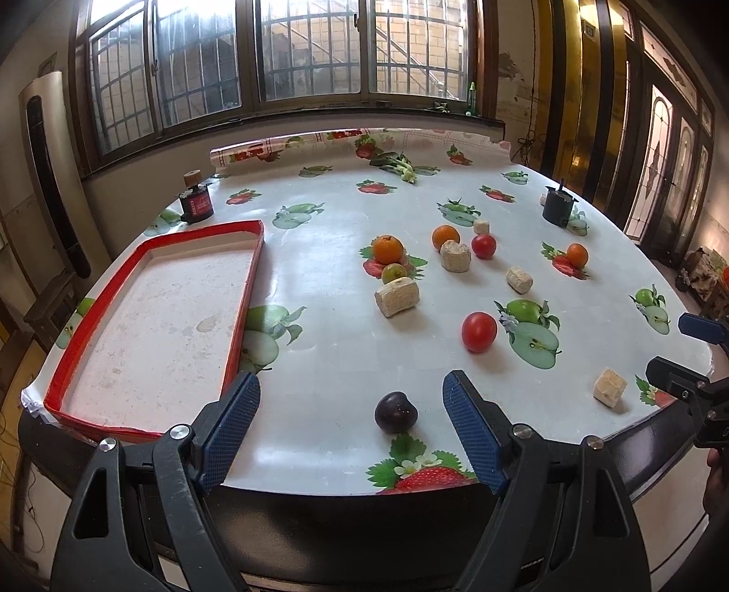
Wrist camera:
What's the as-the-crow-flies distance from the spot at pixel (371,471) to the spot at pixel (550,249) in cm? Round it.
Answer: 40 centimeters
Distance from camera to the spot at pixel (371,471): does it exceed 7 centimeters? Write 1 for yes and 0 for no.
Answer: 1
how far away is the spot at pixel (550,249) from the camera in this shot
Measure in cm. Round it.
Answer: 35 centimeters
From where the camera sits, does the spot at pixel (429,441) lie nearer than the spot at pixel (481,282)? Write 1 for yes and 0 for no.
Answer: 1
